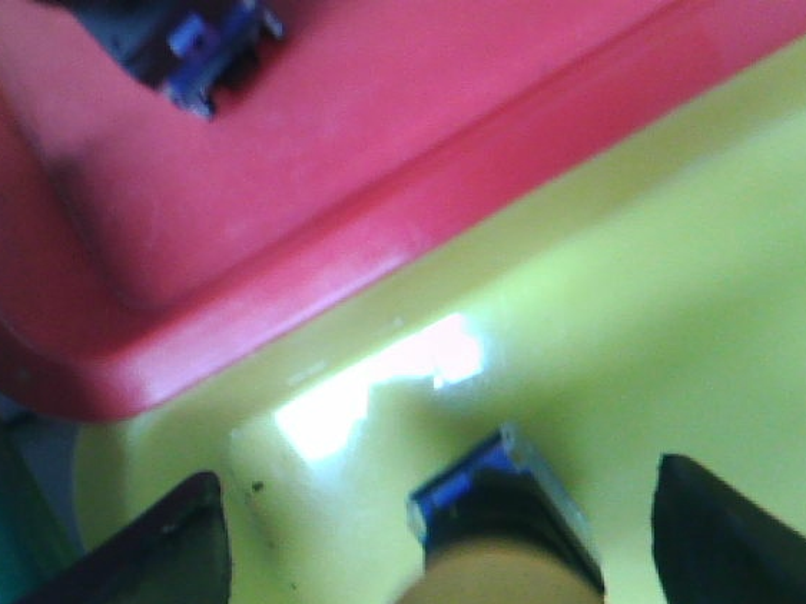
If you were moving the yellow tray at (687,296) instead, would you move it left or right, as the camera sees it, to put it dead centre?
left
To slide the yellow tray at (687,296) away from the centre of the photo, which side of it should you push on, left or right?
left
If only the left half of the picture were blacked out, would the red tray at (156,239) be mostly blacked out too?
yes
